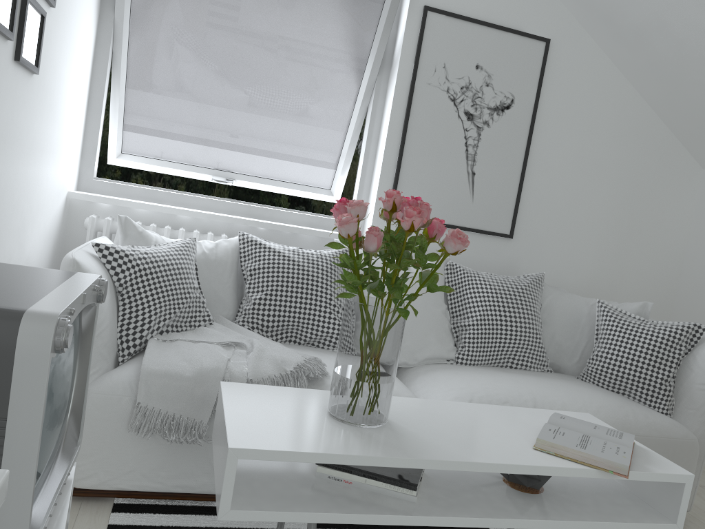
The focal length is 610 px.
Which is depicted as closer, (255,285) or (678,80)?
(255,285)

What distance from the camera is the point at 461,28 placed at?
311cm

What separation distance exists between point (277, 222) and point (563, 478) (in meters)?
1.89

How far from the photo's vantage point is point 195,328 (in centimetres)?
233

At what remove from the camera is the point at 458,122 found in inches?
125

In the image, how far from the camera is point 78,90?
8.56ft

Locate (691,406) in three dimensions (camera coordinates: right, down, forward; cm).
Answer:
(141, 59, 254)

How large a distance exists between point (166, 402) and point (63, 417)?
3.00 ft

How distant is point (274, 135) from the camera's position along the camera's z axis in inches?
131

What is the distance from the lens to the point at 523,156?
328 centimetres

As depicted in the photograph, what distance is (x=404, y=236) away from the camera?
1525 millimetres

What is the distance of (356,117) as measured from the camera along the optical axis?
3.31m

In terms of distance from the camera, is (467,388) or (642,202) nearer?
(467,388)

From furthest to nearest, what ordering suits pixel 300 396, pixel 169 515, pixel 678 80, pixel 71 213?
pixel 678 80, pixel 71 213, pixel 169 515, pixel 300 396

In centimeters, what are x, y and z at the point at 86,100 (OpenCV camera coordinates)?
(-123, -76, 281)

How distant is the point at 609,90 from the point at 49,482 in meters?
3.32

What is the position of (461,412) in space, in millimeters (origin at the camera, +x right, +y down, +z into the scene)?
(321, 435, 1797)

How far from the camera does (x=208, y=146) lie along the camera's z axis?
3324 millimetres

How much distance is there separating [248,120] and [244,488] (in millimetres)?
2282

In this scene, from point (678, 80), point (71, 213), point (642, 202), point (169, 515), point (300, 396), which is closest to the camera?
point (300, 396)

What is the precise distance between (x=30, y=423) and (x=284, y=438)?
688 millimetres

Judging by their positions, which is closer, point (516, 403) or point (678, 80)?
point (516, 403)

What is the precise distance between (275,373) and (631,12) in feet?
7.95
